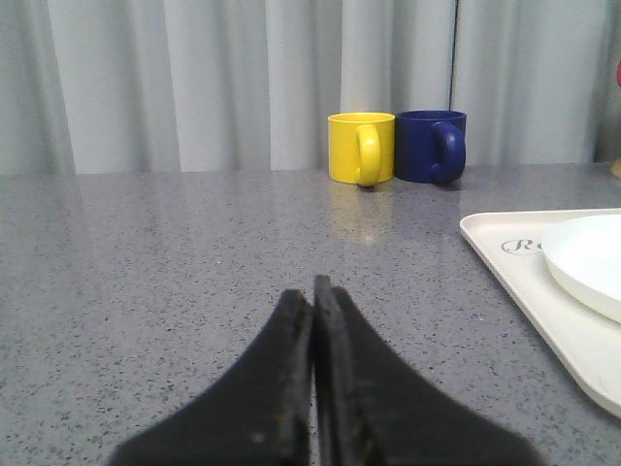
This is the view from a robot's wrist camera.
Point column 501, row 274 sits 33.4 cm from the camera.
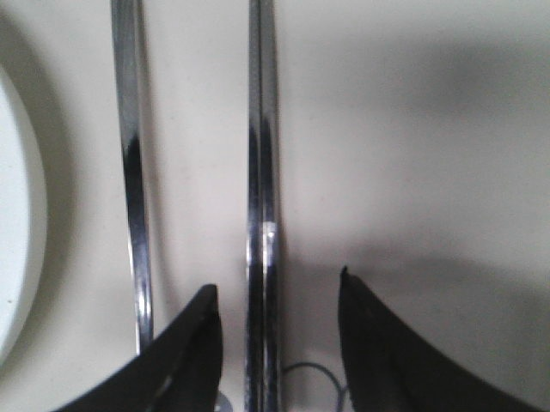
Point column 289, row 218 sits 14.0 cm from the camera.
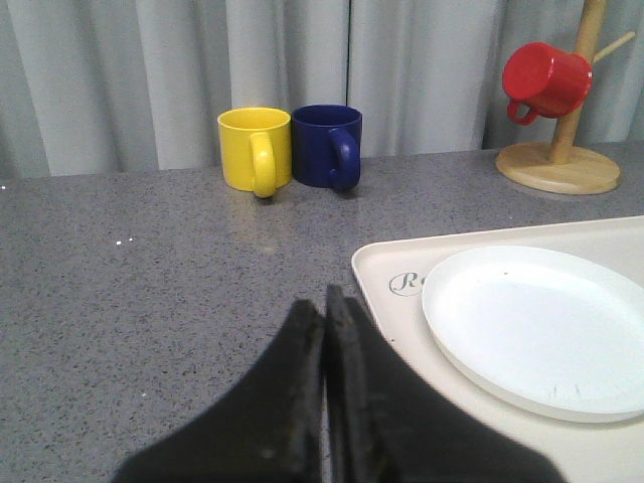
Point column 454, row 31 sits 63.1 cm from the camera.
